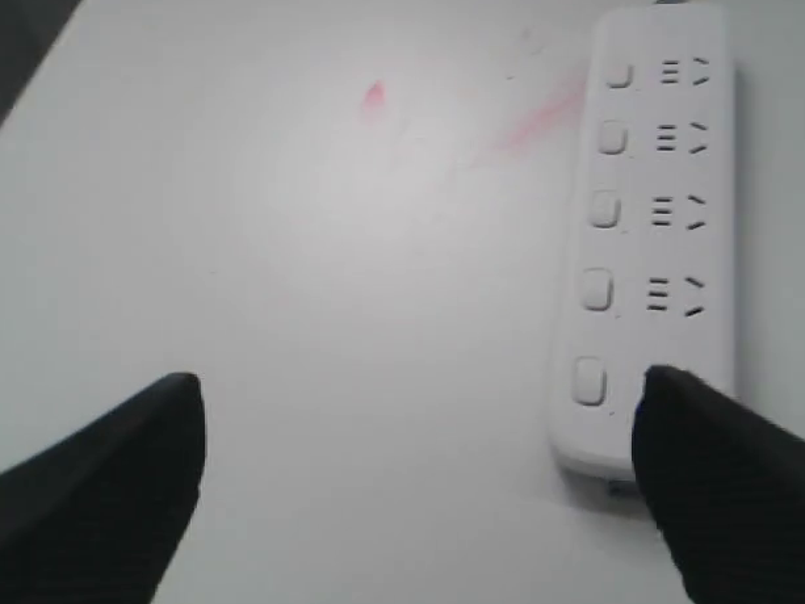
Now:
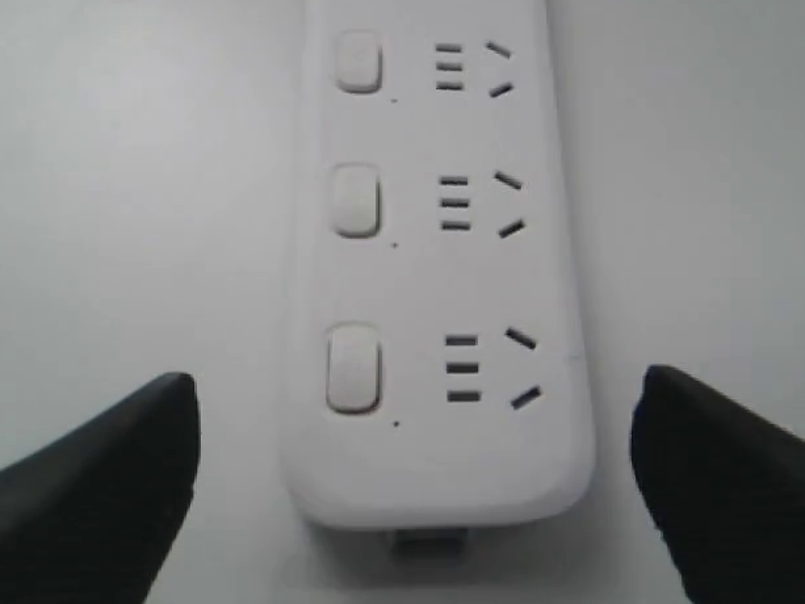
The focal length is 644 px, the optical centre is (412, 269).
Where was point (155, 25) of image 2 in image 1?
[484, 187]
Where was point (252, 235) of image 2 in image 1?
[530, 308]
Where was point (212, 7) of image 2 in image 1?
[515, 175]
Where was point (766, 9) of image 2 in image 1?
out of view
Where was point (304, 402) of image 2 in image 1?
[554, 396]
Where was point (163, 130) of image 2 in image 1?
[485, 247]
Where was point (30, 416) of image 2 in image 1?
[418, 391]
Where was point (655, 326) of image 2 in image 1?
[797, 385]
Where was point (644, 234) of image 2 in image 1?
[797, 323]
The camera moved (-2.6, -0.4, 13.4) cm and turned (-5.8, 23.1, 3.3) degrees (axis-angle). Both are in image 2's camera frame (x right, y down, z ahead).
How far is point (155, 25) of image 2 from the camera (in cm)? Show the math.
In image 1: (484, 187)
Lens distortion: small
With the camera's turn undone = (484, 187) rotated by (5.8, -23.1, -3.3) degrees = (210, 118)
Disparity in y = 118 - 25 = 93 px
Pixels from centre = 118 - 269 = -151 px
Depth = (focal length * move down - pixels from centre * move ahead) / disparity = (644 * (-0.4) - (-151) * 13.4) / 93 = (-257.6 - (-2023.4)) / 93 = 1765.8 / 93 = 19.0 cm
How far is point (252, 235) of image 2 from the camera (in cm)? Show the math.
In image 1: (530, 308)
Lens distortion: small
With the camera's turn undone = (530, 308) rotated by (5.8, -23.1, -3.3) degrees = (267, 243)
Disparity in x = 267 - 252 = 15 px
Pixels from centre = 267 - 412 = -145 px
Depth = (focal length * move right - pixels from centre * move ahead) / disparity = (644 * (-2.6) - (-145) * 13.4) / 15 = (-1674.4 - (-1943)) / 15 = 268.6 / 15 = 17.9 cm
